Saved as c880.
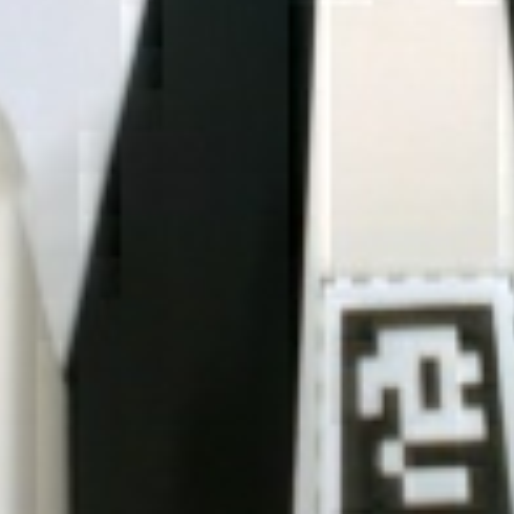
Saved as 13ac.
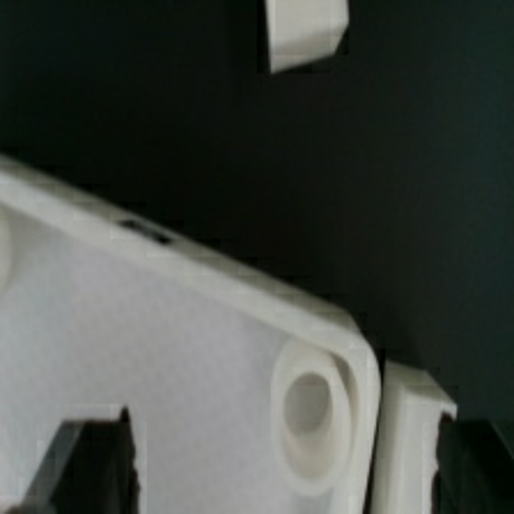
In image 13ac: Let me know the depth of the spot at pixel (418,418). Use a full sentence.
In camera coordinates, the spot at pixel (418,418) has a depth of 14.8 cm.
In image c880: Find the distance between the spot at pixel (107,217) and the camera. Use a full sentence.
The camera is separated from the spot at pixel (107,217) by 18.7 cm.
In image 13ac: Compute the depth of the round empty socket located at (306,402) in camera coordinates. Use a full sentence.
The depth of the round empty socket located at (306,402) is 17.1 cm.
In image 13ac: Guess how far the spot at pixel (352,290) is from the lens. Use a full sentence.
The range from the camera to the spot at pixel (352,290) is 17.7 cm.
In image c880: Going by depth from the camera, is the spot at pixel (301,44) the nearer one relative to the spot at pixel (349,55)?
no
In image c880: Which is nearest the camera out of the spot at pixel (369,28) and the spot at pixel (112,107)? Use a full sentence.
Looking at the spot at pixel (369,28) and the spot at pixel (112,107), the camera sits closer to the spot at pixel (369,28).
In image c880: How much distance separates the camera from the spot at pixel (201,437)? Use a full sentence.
Seen from the camera, the spot at pixel (201,437) lies at a depth of 16.0 cm.
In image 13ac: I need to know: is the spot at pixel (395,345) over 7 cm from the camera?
yes
